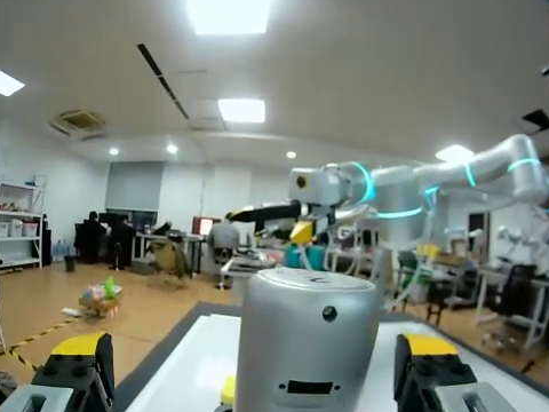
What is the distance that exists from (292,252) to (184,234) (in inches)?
141.98

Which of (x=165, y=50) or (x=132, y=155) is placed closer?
(x=165, y=50)

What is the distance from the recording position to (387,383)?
0.265 metres

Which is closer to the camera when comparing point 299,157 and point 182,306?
point 182,306

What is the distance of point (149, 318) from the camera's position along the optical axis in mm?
2033

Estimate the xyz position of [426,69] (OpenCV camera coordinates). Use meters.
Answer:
(1.480, -1.370, 1.740)

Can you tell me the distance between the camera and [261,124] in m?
3.564

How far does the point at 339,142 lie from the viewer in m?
3.909

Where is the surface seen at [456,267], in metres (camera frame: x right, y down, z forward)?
(3.133, 0.920, 3.171)

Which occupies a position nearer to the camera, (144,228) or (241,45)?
(241,45)

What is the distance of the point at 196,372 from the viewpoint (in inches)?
10.86

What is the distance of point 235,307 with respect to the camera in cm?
63.7

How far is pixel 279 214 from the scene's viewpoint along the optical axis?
46.4 centimetres

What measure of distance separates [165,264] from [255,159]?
275.7 centimetres

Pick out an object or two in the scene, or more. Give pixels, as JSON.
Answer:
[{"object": "inspection probe", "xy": [303, 373]}]

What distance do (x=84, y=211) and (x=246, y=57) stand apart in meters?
4.709

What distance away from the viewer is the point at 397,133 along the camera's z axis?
3.204 meters

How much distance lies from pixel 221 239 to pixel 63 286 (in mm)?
2724
